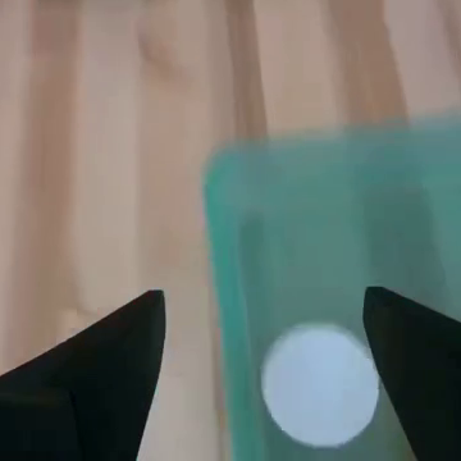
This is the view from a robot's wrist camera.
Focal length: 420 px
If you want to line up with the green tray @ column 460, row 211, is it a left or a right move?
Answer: Right
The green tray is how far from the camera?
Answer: 9.3 inches
